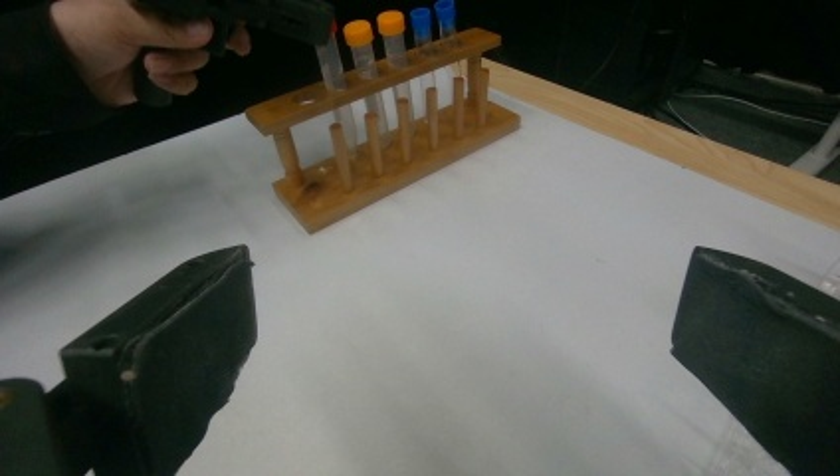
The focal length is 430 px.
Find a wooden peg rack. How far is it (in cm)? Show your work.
Position in the image: (325, 191)
Opposite edges: (285, 168), (485, 92)
Span in pixels = sqrt((485 - 285)^2 + (168 - 92)^2) = 214 px
True span: about 19.6 cm
Distance = focal length * true span / span in pixels = 430 * 19.6 / 214 = 39.4 cm
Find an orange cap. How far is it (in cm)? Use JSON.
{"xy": [357, 28], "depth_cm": 32.0}
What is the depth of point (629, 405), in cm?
22.9
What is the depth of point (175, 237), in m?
0.353
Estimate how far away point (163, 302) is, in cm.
6.6
